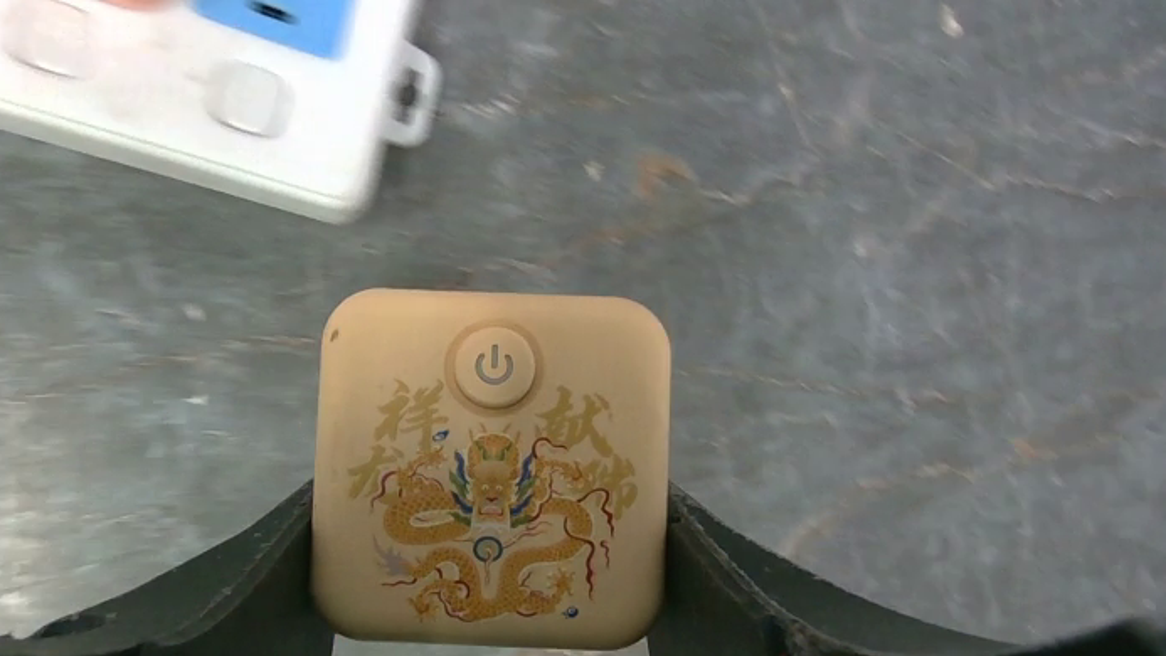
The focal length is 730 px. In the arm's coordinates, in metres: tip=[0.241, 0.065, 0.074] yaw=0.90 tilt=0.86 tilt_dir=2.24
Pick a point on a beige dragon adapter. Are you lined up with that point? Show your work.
Beige dragon adapter: at (495, 394)
Spot straight below the gripper: (491, 487)
Error right in the image ≈ -0.008 m
Error up in the image ≈ 0.020 m
Image right, in the arm's axes = (cos(yaw), sin(yaw)) = (cos(0.90), sin(0.90)) = (0.622, 0.783)
Image up, in the arm's axes = (-sin(yaw), cos(yaw)) = (-0.783, 0.622)
Move = error right · image right + error up · image up = -0.008 · (0.622, 0.783) + 0.020 · (-0.783, 0.622) = (-0.021, 0.006) m
Target = tip + move = (0.241, 0.065) + (-0.021, 0.006) = (0.220, 0.071) m
Distance to move = √((-0.021)² + 0.006²) = 0.022 m
Lined up (within 0.02 m)? 0.022 ≥ 0.02, so no
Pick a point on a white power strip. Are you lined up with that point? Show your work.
White power strip: at (233, 93)
Spot straight below the gripper: (491, 487)
Error right in the image ≈ -0.053 m
Error up in the image ≈ 0.088 m
Image right, in the arm's axes = (cos(yaw), sin(yaw)) = (cos(0.90), sin(0.90)) = (0.622, 0.783)
Image up, in the arm's axes = (-sin(yaw), cos(yaw)) = (-0.783, 0.622)
Move = error right · image right + error up · image up = -0.053 · (0.622, 0.783) + 0.088 · (-0.783, 0.622) = (-0.102, 0.013) m
Target = tip + move = (0.241, 0.065) + (-0.102, 0.013) = (0.139, 0.078) m
Distance to move = √((-0.102)² + 0.013²) = 0.103 m
Lined up (within 0.02 m)? 0.103 ≥ 0.02, so no
